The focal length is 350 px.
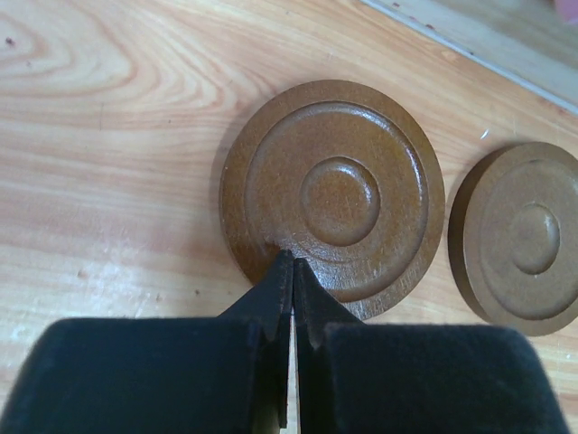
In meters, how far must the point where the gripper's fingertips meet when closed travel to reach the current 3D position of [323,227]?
0.023

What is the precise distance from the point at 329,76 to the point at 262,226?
0.080 metres

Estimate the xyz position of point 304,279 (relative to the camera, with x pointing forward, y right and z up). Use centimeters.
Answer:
(11.3, 0.3, -1.9)

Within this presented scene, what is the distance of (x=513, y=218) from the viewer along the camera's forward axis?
0.195m

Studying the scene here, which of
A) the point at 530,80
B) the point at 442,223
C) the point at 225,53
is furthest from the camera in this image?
the point at 530,80

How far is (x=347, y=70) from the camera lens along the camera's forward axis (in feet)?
0.562

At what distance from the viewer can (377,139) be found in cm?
16.7

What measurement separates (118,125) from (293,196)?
0.253 ft

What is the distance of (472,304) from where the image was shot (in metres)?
0.190

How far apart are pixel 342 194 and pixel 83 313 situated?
119mm

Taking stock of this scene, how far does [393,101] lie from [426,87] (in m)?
0.031

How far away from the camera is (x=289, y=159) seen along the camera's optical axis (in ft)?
0.505

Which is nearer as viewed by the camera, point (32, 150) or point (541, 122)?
point (32, 150)

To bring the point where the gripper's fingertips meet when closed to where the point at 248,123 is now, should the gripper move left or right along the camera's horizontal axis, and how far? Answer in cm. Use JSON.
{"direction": "left", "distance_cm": 1.8}

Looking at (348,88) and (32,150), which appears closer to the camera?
(32,150)

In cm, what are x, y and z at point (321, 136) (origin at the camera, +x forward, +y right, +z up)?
(15.9, 1.2, 3.7)

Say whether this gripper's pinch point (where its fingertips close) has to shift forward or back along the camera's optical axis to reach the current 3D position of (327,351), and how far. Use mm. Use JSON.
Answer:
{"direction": "back", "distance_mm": 114}

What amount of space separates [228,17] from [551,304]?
23.0 centimetres

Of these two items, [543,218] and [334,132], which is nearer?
[334,132]

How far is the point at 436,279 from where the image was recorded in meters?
0.188

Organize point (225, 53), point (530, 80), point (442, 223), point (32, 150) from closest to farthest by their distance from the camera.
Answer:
point (32, 150)
point (225, 53)
point (442, 223)
point (530, 80)

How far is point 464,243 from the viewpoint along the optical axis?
181 millimetres

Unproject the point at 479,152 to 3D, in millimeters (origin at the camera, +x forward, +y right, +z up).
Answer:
(196, 103, 38)

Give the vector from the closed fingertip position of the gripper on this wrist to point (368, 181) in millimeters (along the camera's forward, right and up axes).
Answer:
(18, 35, 37)

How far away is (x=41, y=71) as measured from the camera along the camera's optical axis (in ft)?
0.434

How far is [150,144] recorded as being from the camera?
0.144m

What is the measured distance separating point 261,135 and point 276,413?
0.109m
